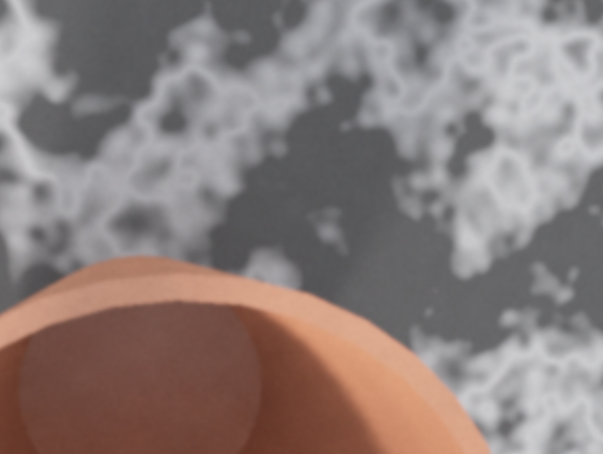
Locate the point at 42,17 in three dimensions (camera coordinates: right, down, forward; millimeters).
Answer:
(-55, -44, 200)

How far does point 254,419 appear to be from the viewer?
0.706 ft

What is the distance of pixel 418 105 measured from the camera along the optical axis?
21.9 centimetres

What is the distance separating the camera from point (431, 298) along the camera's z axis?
225mm

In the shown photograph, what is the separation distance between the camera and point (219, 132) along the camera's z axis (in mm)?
210

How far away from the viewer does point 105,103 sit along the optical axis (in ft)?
0.671

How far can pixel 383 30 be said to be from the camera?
216 mm

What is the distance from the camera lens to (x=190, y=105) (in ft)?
0.683

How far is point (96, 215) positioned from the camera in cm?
20.6

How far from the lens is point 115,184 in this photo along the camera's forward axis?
207mm
